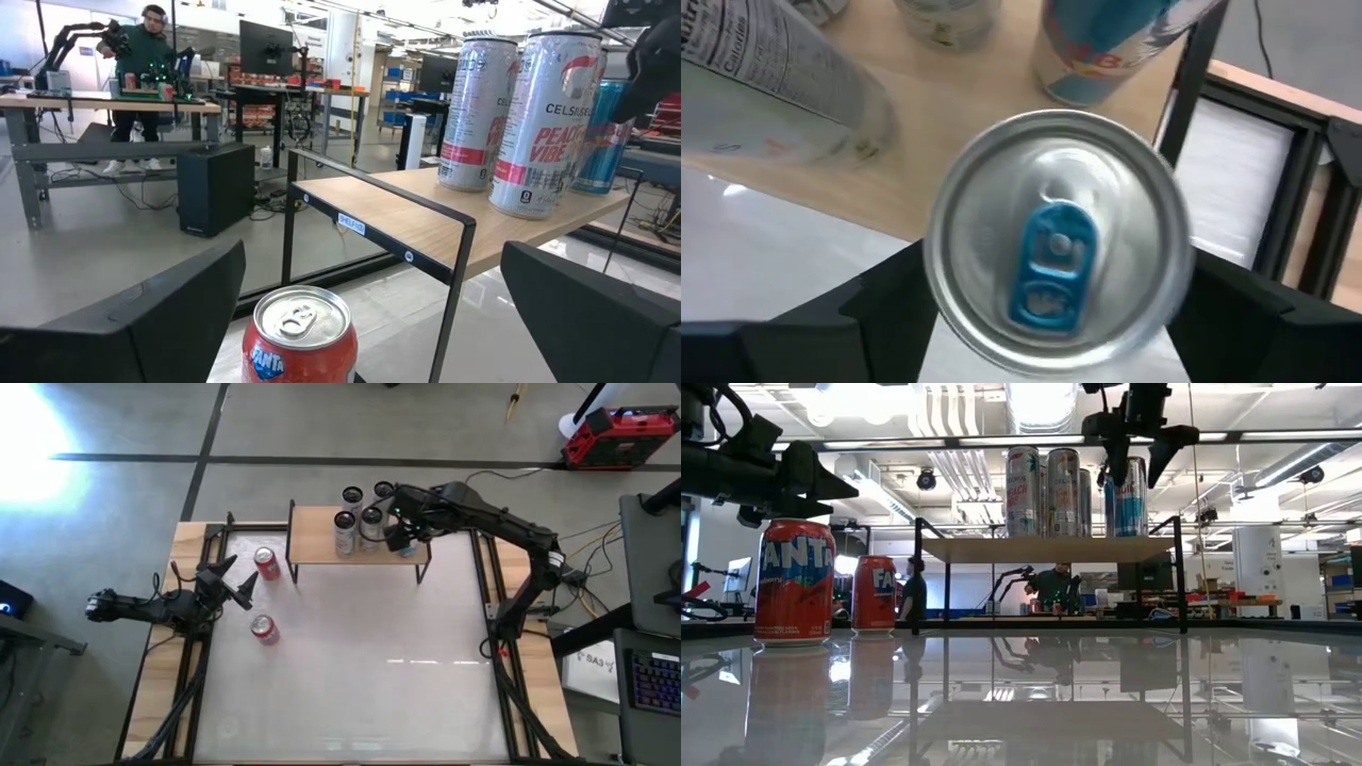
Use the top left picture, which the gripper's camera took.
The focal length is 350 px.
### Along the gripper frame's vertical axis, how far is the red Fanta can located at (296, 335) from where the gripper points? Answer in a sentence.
Nudge it 73 millimetres down.

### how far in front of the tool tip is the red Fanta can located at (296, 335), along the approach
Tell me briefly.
45 millimetres more.

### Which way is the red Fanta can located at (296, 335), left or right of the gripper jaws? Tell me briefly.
Hmm, left.

